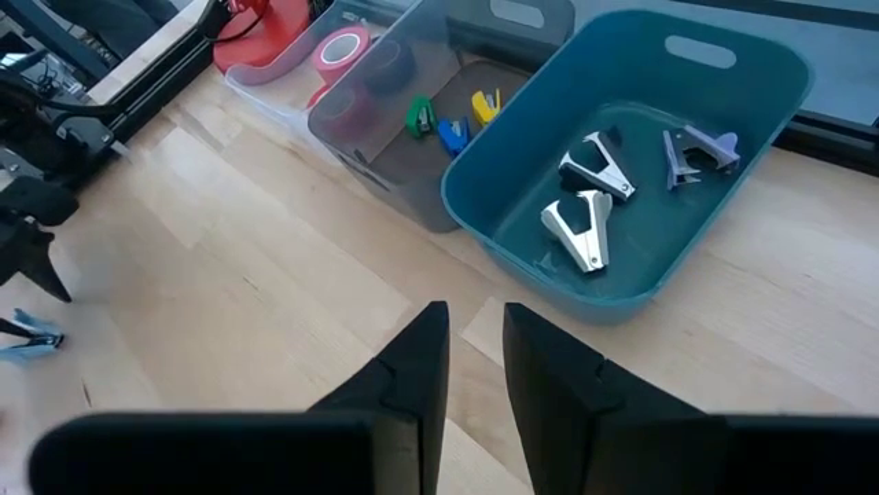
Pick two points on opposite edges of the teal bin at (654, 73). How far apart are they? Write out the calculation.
Actual size ≈ 15.4 cm
Opposite edges: (537, 73), (718, 213)
Size in pixels = √((718 − 537)² + (213 − 73)²) = 229 px
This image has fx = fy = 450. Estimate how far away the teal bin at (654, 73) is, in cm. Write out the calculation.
Distance = focal length × actual size ÷ size in pixels = 450 × 15.4 ÷ 229 = 30.3 cm
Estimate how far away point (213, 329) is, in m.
0.388
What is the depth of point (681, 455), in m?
0.043
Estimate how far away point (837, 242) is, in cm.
27.5
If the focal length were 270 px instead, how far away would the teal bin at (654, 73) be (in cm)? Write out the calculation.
Distance = focal length × actual size ÷ size in pixels = 270 × 15.4 ÷ 229 = 18.2 cm
